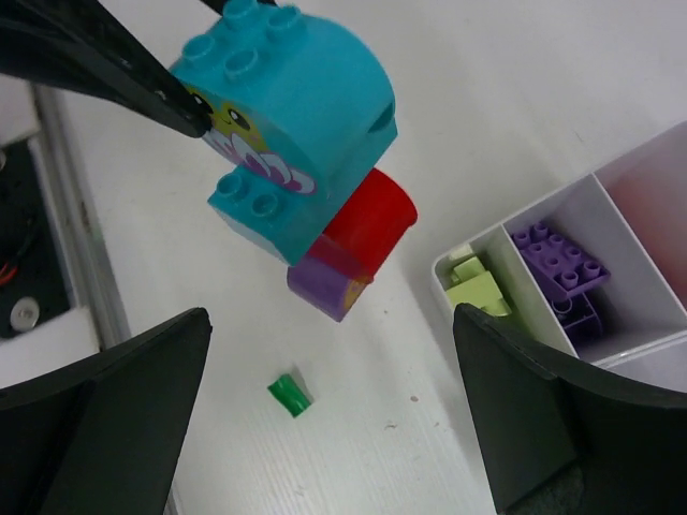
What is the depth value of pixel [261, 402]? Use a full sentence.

Pixel [261, 402] is at a depth of 13.7 in.

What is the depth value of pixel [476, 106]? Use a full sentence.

Pixel [476, 106] is at a depth of 14.6 in.

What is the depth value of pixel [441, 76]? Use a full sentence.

Pixel [441, 76] is at a depth of 15.0 in.

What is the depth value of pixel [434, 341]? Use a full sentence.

Pixel [434, 341] is at a depth of 13.1 in.

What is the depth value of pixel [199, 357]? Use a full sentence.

Pixel [199, 357] is at a depth of 5.5 in.

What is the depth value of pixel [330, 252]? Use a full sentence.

Pixel [330, 252] is at a depth of 6.1 in.

